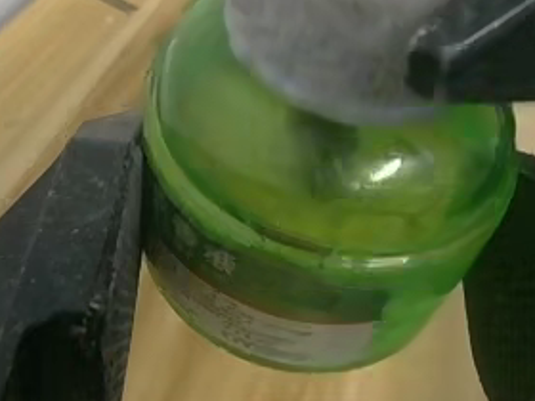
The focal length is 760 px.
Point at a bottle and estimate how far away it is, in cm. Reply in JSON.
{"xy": [312, 239], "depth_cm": 7.0}
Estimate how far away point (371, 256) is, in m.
0.070
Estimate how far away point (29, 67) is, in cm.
35.6
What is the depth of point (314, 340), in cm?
7.9
